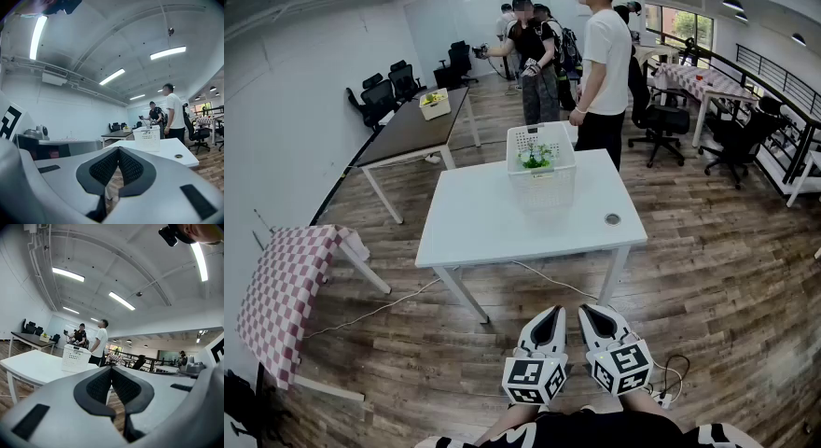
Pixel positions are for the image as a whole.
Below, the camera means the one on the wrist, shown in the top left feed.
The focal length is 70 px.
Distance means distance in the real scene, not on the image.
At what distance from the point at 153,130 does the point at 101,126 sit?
370.1cm

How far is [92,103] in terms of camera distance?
12.634 feet

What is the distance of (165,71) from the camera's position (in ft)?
9.62

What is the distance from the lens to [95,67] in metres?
2.79

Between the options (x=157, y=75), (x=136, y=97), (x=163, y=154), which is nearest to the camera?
(x=163, y=154)

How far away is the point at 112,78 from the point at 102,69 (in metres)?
1.05

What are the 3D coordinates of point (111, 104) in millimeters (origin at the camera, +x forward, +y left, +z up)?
(5066, 21, 590)

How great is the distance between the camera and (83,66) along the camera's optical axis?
2554 millimetres

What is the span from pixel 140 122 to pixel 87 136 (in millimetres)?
4246

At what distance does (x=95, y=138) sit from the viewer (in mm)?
3441

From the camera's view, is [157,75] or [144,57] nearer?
[144,57]

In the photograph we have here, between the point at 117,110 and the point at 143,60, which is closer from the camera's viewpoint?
the point at 143,60

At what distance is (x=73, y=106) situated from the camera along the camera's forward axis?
297.9 centimetres

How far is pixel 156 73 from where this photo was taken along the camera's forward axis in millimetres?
3221

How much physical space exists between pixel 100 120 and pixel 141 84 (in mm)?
3996

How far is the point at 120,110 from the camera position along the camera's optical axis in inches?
226.32

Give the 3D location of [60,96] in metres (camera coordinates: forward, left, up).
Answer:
(2.588, 2.328, 0.719)
